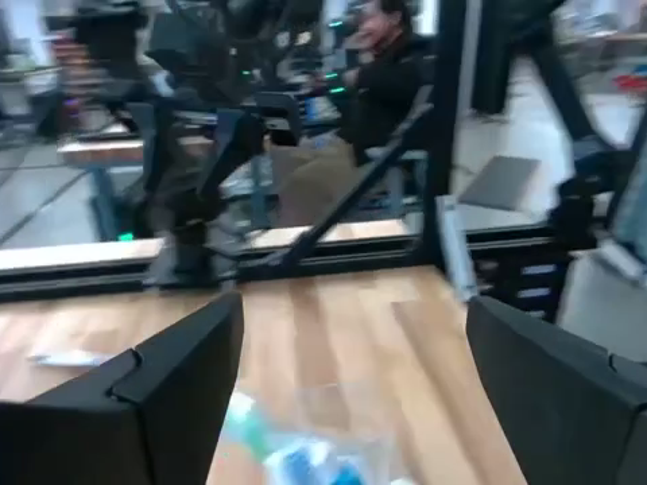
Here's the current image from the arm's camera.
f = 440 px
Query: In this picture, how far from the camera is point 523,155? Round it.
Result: The distance between the lens and point 523,155 is 163 in.
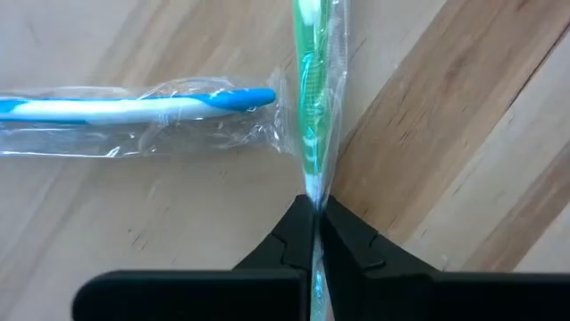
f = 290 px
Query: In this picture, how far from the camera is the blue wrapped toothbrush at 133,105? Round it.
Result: The distance between the lens and the blue wrapped toothbrush at 133,105 is 3 in.
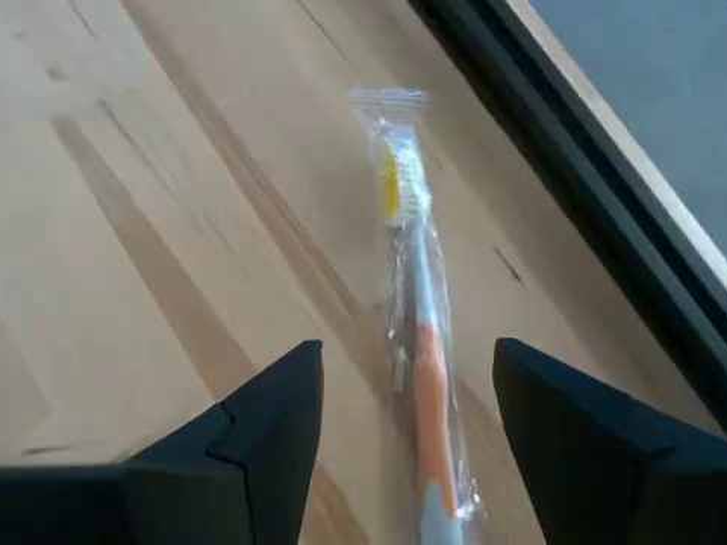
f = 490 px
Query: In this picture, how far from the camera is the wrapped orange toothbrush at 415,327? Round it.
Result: The distance between the lens and the wrapped orange toothbrush at 415,327 is 6 in.
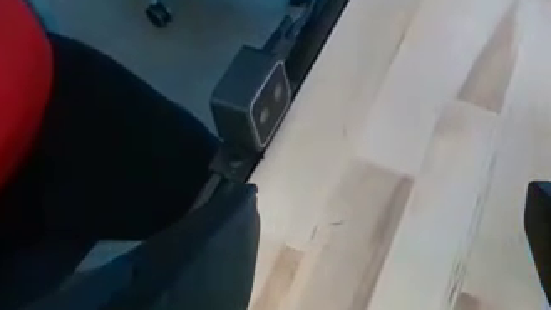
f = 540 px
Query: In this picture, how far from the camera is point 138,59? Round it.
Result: The distance between the lens and point 138,59 is 58 in.
